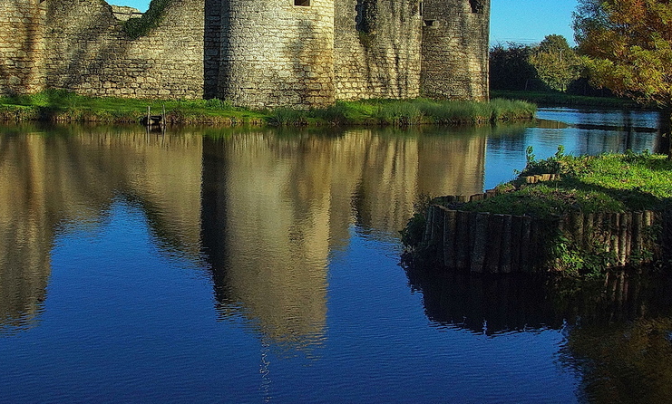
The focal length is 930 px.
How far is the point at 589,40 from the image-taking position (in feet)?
62.5

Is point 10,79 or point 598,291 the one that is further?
point 10,79

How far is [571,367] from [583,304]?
70.5 inches

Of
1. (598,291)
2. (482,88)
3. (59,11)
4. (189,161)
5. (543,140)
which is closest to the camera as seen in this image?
(598,291)

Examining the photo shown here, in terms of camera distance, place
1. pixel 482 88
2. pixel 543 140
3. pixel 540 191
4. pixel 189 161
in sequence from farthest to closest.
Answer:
pixel 482 88 → pixel 543 140 → pixel 189 161 → pixel 540 191

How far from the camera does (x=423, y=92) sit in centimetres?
4100

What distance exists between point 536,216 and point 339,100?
26049 millimetres

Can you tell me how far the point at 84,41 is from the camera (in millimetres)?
34145

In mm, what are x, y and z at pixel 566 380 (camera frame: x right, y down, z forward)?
(1698, 1322, 7153)

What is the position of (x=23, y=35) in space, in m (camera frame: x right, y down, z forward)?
(-11.44, -6.08, 33.10)

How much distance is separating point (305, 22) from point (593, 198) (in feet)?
72.1

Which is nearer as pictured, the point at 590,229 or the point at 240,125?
the point at 590,229

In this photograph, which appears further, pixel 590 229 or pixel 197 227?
pixel 197 227

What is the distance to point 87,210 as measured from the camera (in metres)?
13.3

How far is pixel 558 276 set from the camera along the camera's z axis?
10024 millimetres

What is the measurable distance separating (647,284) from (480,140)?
1838 cm

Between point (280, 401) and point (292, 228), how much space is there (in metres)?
6.15

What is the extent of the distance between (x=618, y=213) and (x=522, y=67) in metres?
64.8

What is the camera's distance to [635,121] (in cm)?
4362

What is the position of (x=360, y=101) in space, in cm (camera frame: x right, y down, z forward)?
(95, -391, 3639)

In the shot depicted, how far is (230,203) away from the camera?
14.4 metres

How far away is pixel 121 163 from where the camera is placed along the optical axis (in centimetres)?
1899

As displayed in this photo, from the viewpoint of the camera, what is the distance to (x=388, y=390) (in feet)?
22.3
